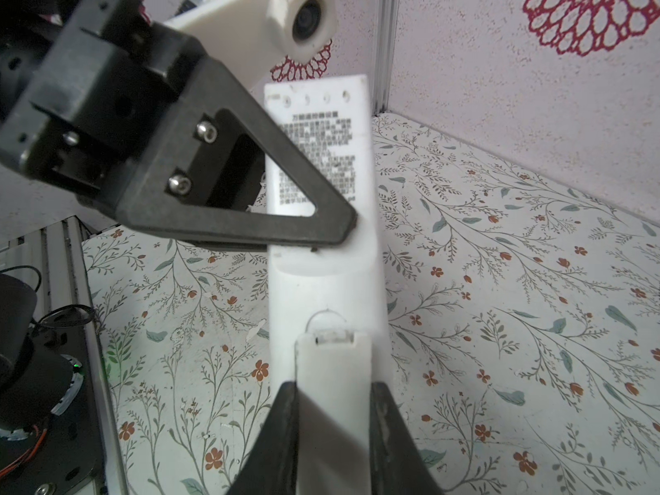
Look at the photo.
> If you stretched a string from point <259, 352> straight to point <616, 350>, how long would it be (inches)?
About 15.3 inches.
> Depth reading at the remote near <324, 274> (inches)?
It's roughly 4.3 inches from the lens.
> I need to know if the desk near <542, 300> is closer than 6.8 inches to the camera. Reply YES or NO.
NO
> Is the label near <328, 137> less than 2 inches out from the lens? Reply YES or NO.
NO
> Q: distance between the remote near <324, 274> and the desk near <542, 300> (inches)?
Roughly 14.0 inches.
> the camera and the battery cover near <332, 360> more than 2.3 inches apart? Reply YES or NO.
YES
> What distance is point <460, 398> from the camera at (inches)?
It's 10.8 inches away.
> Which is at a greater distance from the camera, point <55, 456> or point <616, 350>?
Point <616, 350> is further away.
